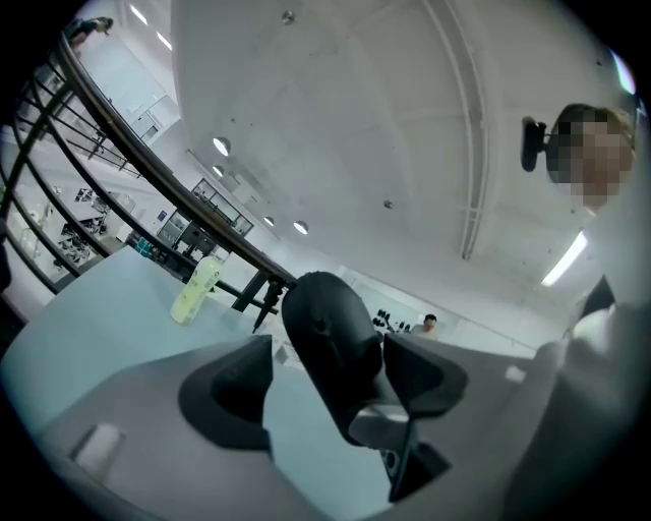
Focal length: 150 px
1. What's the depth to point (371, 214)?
~13.4 feet
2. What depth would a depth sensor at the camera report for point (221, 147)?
~8.5 feet
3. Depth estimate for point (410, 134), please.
~6.1 feet
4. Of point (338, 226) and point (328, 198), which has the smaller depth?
point (328, 198)
